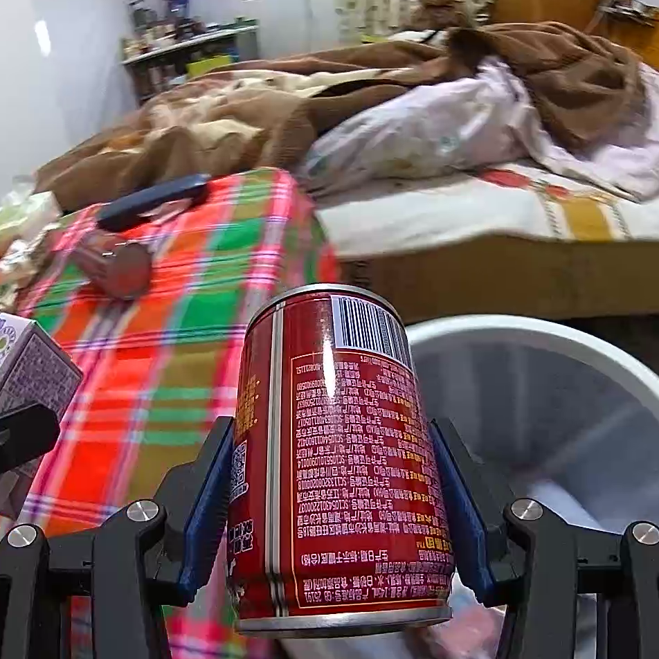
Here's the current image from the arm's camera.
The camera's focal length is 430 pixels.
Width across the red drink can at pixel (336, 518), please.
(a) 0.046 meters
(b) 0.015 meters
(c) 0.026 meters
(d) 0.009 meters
a
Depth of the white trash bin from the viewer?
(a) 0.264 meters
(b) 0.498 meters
a
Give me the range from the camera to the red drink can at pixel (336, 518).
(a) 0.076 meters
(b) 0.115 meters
a
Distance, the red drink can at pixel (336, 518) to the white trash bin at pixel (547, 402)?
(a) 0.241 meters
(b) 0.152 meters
a
